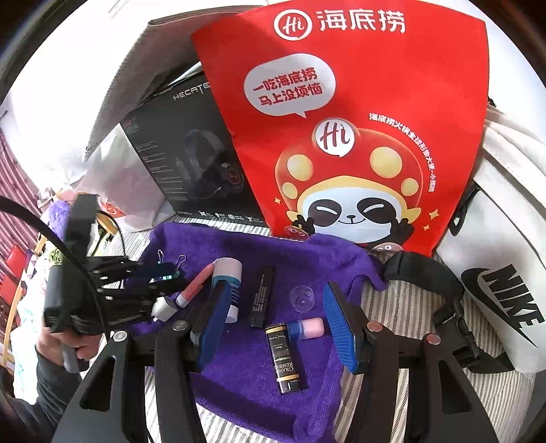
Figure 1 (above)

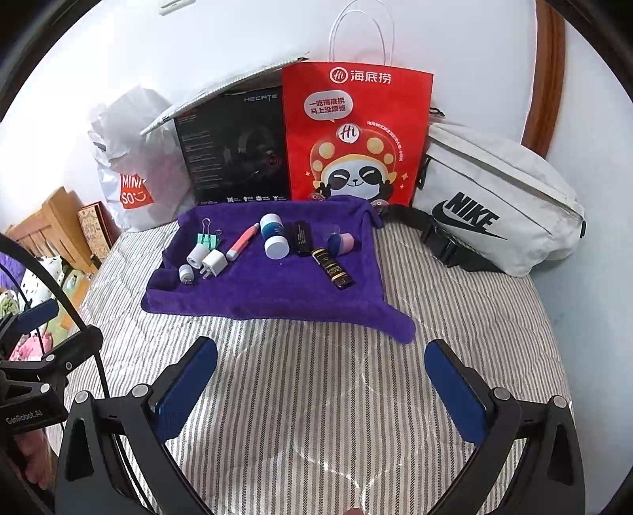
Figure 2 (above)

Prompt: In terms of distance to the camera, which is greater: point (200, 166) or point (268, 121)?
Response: point (200, 166)

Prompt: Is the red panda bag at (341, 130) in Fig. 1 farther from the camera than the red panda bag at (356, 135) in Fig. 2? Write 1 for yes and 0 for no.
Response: 0

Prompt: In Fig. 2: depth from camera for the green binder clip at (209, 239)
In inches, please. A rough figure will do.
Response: around 15 inches

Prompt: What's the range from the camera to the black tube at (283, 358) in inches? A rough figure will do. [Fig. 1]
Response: around 7 inches

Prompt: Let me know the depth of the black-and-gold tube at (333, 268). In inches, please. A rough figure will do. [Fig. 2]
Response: around 14 inches

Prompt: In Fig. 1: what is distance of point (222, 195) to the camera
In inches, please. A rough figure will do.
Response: around 12 inches

